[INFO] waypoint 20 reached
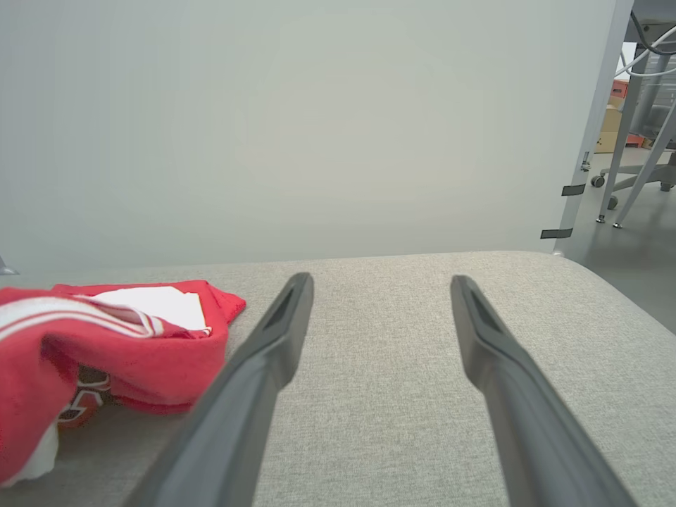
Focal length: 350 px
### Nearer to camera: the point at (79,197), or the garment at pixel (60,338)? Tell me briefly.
the garment at pixel (60,338)

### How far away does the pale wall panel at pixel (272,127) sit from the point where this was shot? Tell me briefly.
Maybe 23.7 in.

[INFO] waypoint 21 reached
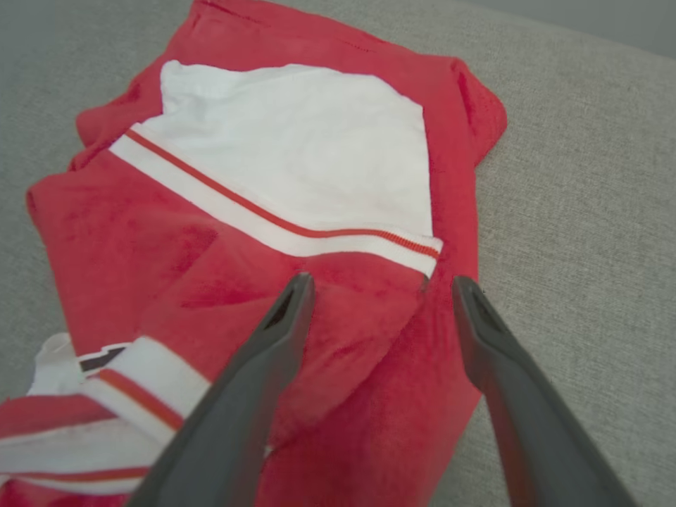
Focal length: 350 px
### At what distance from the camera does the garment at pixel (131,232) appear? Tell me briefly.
6.0 in or so.

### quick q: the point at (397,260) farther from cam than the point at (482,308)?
Yes

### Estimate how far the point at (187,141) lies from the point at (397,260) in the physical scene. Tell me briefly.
Best guess: 4.6 in.

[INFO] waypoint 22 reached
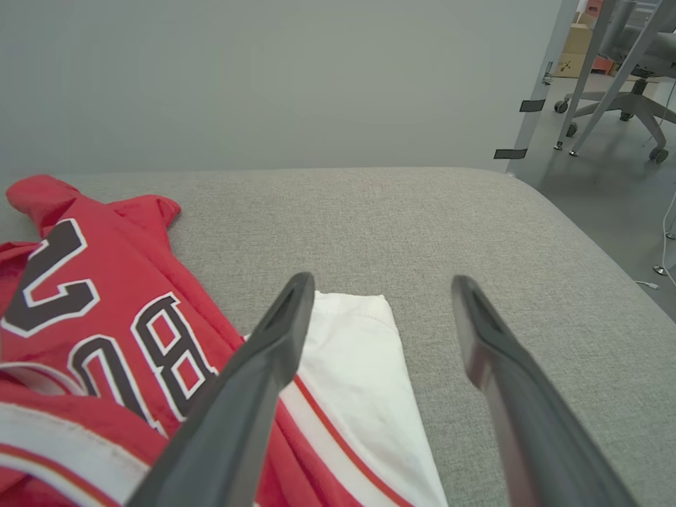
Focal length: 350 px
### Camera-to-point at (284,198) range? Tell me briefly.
The camera is 14.0 in from the point at (284,198).

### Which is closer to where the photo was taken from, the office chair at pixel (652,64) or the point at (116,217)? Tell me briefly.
The point at (116,217) is closer.

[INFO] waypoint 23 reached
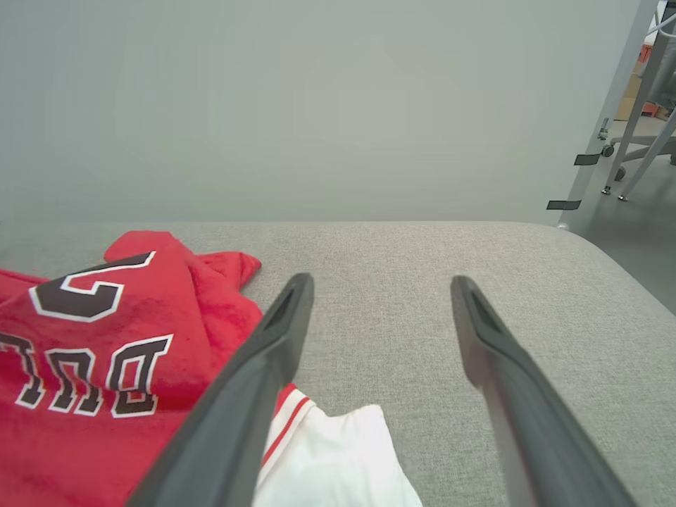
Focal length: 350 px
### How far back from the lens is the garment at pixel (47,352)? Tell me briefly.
About 8.0 in from the camera.

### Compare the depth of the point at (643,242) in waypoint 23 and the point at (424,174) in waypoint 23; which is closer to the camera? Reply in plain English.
The point at (424,174) in waypoint 23, by the look of it.

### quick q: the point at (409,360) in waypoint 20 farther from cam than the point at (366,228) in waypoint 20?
No

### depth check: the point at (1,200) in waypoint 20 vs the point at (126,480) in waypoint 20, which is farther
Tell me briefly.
Probably the point at (1,200) in waypoint 20.

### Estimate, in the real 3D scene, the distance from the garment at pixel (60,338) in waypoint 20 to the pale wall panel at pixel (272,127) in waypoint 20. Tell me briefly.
About 19.3 in apart.

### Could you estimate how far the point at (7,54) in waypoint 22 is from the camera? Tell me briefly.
It's roughly 20.4 in from the lens.

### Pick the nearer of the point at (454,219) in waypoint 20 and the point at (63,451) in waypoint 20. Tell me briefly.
That's the point at (63,451) in waypoint 20.

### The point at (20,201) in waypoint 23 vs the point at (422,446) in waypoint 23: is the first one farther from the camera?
Yes

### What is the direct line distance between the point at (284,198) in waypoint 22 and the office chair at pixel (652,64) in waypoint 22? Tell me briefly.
Just about 65.0 in.

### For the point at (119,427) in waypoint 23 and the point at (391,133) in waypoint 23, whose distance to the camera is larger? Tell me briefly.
I'd go with the point at (391,133) in waypoint 23.

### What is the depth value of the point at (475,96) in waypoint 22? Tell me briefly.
It's 22.8 in away.

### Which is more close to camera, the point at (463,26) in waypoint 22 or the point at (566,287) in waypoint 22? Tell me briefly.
Closer: the point at (566,287) in waypoint 22

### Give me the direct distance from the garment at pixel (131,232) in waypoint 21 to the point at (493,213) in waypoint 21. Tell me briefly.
About 6.5 in, straight-line.

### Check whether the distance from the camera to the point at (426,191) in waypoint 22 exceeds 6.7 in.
Yes

